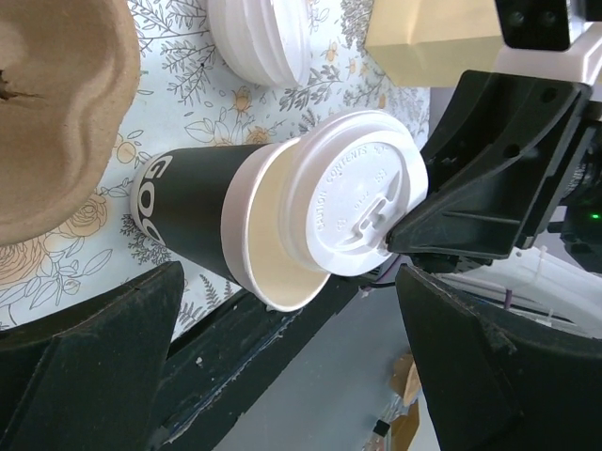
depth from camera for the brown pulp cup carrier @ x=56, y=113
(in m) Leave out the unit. 0.124
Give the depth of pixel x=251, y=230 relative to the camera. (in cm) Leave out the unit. 15.4
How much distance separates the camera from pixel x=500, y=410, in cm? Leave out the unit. 7.6
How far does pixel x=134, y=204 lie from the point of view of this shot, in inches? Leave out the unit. 8.6
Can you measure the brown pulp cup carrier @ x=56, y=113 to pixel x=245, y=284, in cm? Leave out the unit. 9.7
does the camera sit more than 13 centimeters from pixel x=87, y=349 no
